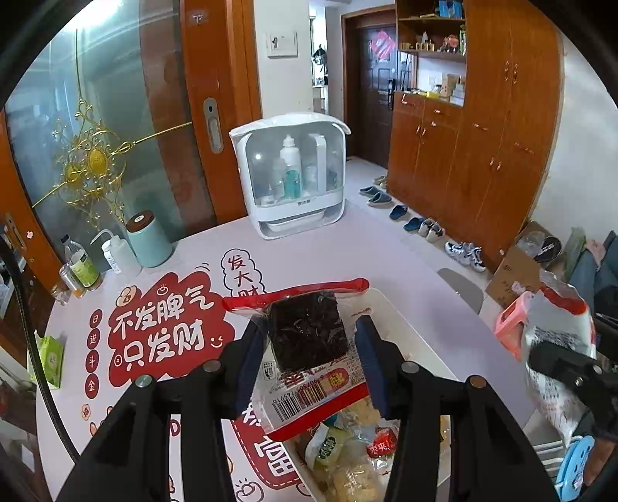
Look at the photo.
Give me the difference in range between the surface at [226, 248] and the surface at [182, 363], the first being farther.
9.1 in

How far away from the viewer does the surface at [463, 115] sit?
44.7 in

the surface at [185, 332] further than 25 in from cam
no

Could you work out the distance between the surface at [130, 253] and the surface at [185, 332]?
11.9 in

